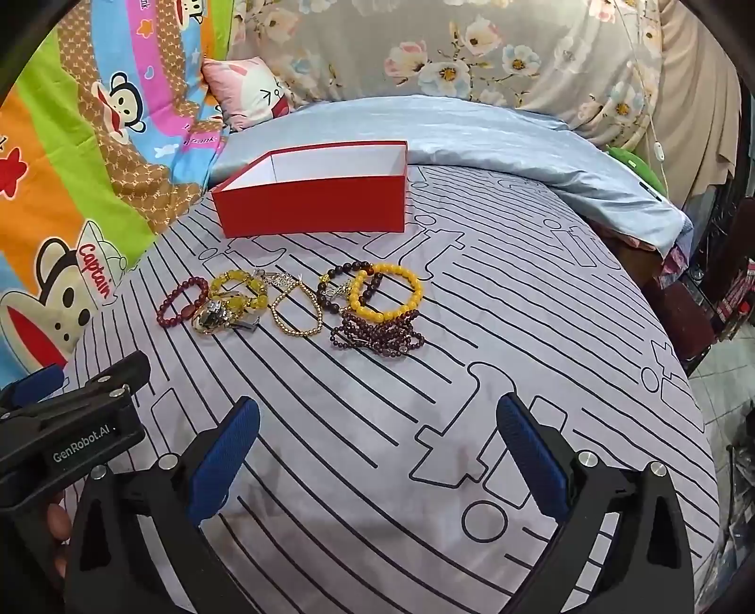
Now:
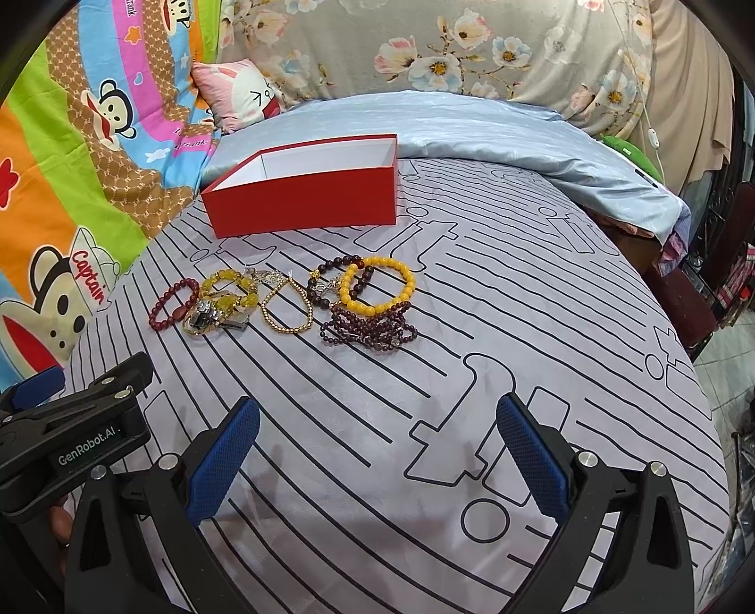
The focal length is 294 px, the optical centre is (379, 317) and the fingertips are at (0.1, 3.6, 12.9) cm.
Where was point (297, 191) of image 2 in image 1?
[307, 195]
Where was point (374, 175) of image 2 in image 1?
[385, 183]
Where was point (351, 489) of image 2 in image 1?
[358, 488]
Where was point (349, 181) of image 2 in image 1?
[360, 187]
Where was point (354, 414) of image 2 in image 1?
[361, 417]
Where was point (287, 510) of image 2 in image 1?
[295, 508]
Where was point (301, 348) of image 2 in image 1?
[310, 351]
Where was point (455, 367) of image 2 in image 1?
[460, 374]
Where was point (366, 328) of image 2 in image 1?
[375, 334]
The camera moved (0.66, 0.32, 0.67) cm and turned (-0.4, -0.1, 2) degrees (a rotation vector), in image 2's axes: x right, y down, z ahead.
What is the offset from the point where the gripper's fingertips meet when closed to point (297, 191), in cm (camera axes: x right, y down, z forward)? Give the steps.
Match in image 1: (307, 195)
Lens distortion: small
Without the rotation = (307, 195) rotated by (0.4, 0.1, -2) degrees = (303, 195)
Shift in x = 303 − 297 = 6 px, too small to triangulate
Depth ≈ 27.4 cm
Right of the camera ≈ -8.4 cm
Down from the camera ≈ -13.1 cm
Offset = (right, down, depth) − fingertips = (-8.4, -13.1, 27.4) − (0.1, 3.6, 12.9) = (-8.5, -16.7, 14.5) cm
Between the fingers? no
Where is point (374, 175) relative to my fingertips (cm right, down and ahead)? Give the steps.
Match in image 1: (385, 183)
Lens distortion: small
Without the rotation = (385, 183) rotated by (0.4, 0.1, -2) degrees = (381, 180)
Shift in x = 381 − 374 = 7 px, too small to triangulate
Depth ≈ 26.0 cm
Right of the camera ≈ -0.4 cm
Down from the camera ≈ -13.8 cm
Offset = (right, down, depth) − fingertips = (-0.4, -13.8, 26.0) − (0.1, 3.6, 12.9) = (-0.5, -17.4, 13.1) cm
Between the fingers? no
